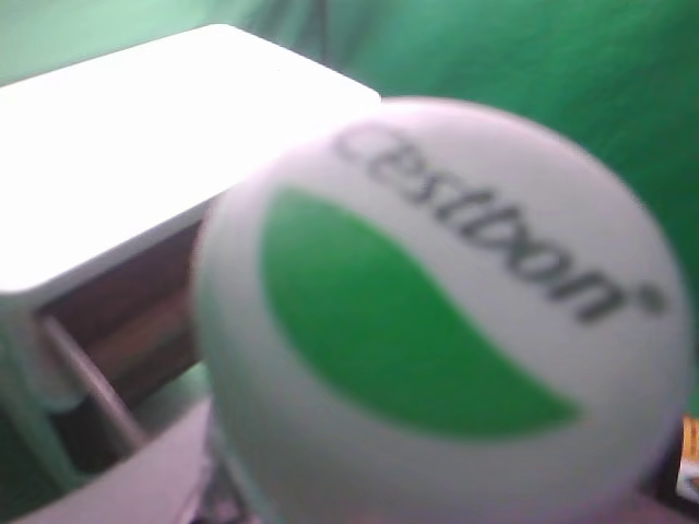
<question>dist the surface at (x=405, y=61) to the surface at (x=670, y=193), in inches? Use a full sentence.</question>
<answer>In the real scene, the surface at (x=405, y=61) and the surface at (x=670, y=193) are separated by 15.6 in, point to point.</answer>
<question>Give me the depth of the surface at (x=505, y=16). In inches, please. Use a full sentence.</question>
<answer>The image puts the surface at (x=505, y=16) at a depth of 27.1 in.</answer>
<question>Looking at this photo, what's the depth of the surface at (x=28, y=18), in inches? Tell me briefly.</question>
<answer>The camera depth at the surface at (x=28, y=18) is 22.0 in.</answer>
